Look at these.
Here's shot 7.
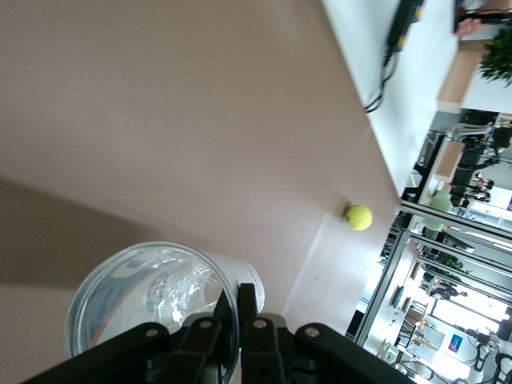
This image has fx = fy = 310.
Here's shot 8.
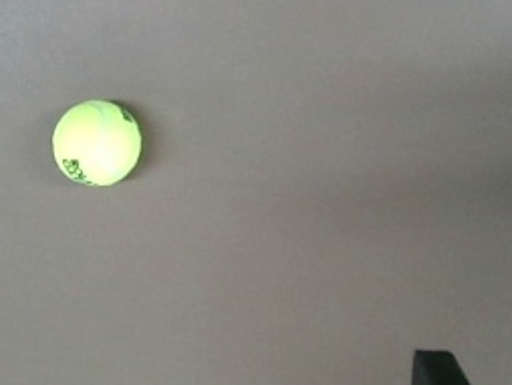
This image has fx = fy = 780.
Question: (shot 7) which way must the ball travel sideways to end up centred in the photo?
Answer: left

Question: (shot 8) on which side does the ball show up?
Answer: left

